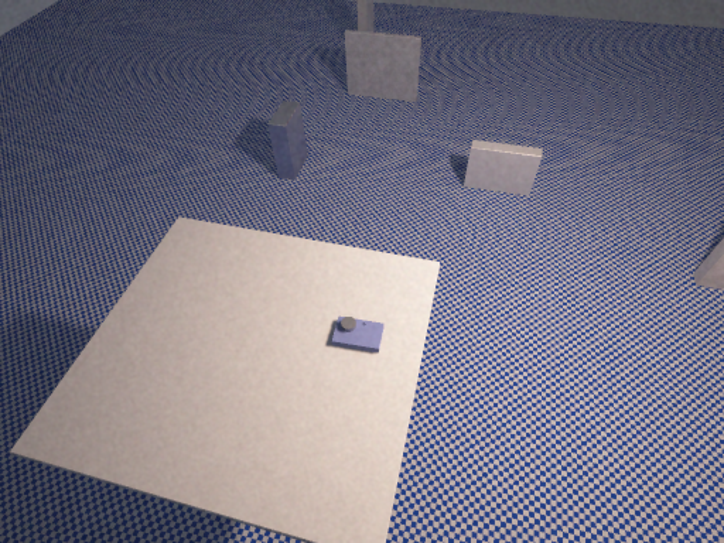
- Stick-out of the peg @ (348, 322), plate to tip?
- 1.5 cm.
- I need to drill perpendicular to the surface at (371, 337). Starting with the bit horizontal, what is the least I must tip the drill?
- 90 deg.
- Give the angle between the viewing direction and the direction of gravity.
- 39 deg.
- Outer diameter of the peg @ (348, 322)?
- 3.9 cm.
